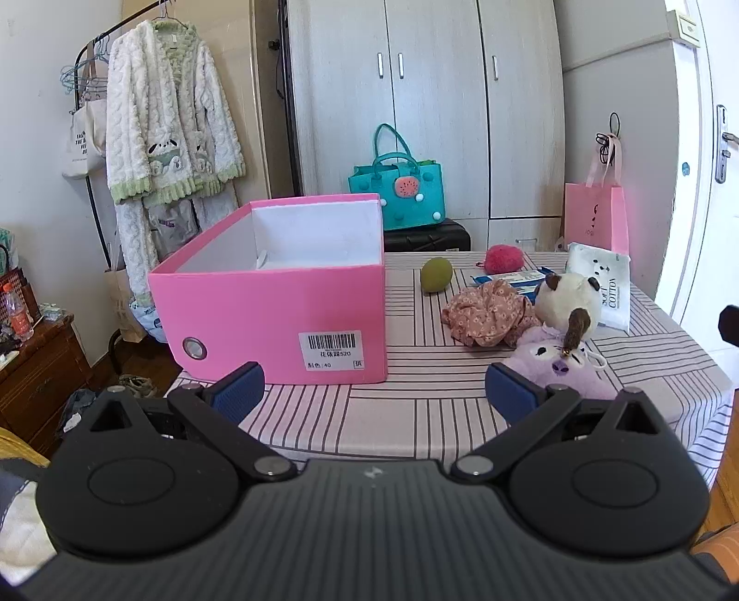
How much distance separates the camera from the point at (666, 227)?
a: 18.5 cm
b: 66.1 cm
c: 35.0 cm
b
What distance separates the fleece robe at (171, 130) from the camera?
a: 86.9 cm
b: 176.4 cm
a
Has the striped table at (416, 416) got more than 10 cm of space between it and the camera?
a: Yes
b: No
a
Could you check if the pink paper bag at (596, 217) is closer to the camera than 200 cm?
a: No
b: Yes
b
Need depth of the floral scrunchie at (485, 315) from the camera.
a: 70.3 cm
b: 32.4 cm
b
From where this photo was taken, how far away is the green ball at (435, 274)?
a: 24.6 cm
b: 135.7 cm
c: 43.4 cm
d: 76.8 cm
c
